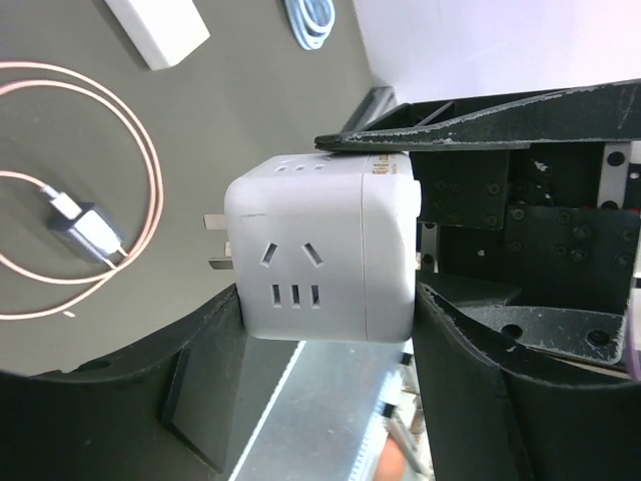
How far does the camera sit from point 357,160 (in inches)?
5.18

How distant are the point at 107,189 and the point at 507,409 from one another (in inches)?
12.26

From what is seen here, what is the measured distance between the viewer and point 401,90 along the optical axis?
0.71 m

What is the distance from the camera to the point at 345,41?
22.59 inches

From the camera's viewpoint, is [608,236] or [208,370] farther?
[608,236]

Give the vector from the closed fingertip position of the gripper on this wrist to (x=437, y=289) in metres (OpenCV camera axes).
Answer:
(0.048, 0.002, 0.022)

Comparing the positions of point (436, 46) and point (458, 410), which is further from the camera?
point (436, 46)

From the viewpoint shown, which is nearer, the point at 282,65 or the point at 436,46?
the point at 282,65

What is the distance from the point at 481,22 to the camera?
57.2 centimetres

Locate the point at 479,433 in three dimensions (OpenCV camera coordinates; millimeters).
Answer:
(30, 38, 76)

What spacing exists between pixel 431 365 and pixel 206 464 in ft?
0.21

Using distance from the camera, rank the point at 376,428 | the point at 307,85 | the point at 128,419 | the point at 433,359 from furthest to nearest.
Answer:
the point at 376,428 → the point at 307,85 → the point at 433,359 → the point at 128,419

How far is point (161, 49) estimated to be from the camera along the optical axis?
29.2 centimetres

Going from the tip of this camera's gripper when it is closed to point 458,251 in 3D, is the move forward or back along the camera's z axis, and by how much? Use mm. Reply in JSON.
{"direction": "forward", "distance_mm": 48}

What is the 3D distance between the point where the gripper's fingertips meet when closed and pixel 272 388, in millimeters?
385

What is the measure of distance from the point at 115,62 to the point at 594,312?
34.0cm

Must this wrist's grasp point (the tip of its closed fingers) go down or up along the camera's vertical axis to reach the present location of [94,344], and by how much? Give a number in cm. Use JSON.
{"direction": "down", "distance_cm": 6.0}

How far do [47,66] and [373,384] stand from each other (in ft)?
2.35

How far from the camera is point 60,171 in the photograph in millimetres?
266

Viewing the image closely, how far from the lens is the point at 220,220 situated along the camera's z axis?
12.9 centimetres

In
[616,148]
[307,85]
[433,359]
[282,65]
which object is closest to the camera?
[433,359]

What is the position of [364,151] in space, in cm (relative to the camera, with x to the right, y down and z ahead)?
(1.4, -3.2, 14.1)

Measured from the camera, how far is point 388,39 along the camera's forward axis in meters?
0.64

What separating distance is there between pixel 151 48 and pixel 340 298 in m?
0.27

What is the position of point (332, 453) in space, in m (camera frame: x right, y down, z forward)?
(0.011, 0.357, 0.655)

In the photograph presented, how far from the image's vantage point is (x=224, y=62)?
382mm

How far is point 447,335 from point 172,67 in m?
0.33
